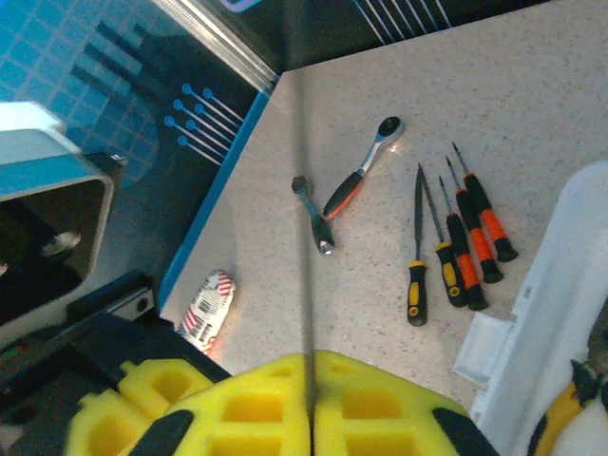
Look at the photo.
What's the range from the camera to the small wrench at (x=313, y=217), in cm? 48.6 cm
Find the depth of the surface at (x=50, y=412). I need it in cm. 9.5 cm
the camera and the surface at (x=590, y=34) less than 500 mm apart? yes
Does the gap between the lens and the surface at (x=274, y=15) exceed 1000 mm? no
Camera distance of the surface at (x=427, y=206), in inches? 15.1 in
